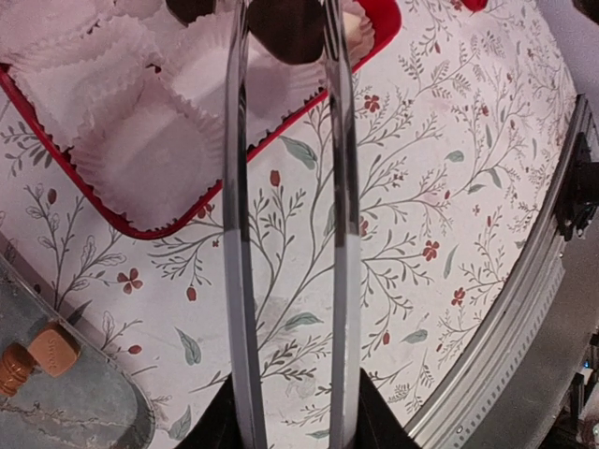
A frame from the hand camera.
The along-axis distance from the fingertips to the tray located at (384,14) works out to 128 mm.
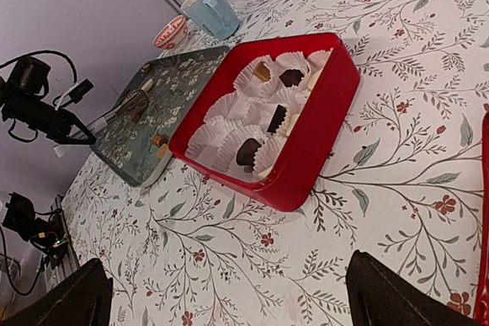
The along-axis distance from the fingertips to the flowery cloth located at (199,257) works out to 147 mm.
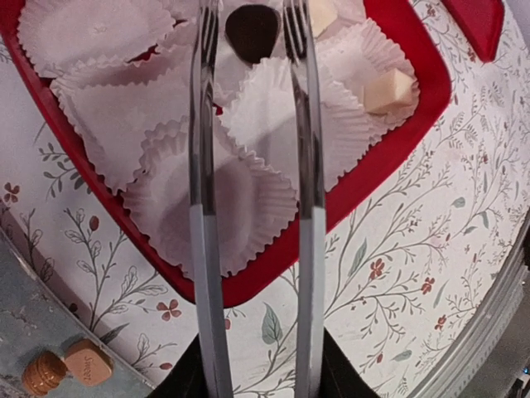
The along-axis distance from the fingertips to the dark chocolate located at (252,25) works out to 94 mm.
